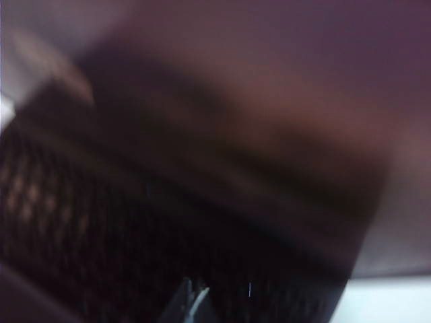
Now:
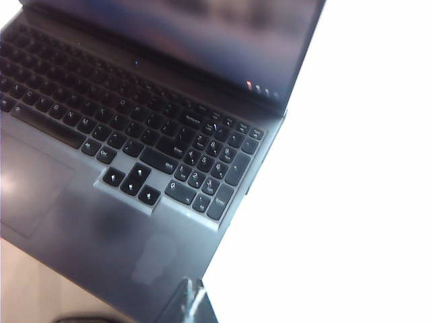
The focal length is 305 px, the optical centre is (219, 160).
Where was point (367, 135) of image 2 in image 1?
out of view
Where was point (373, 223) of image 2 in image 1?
out of view
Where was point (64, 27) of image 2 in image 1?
[62, 137]
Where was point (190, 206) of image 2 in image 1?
out of view
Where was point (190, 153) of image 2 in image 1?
out of view
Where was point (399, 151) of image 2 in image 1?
out of view
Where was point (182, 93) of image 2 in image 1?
[206, 237]
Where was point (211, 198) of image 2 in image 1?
out of view
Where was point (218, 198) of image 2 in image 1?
out of view
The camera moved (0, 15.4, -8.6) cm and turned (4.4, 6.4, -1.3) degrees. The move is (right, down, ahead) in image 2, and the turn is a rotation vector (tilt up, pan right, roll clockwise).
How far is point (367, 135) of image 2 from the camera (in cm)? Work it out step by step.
Match in image 1: out of view, so can't triangulate
Estimated depth ~ 33.3 cm
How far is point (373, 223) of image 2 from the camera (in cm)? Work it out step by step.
Match in image 1: out of view, so can't triangulate
Estimated depth ~ 30.0 cm
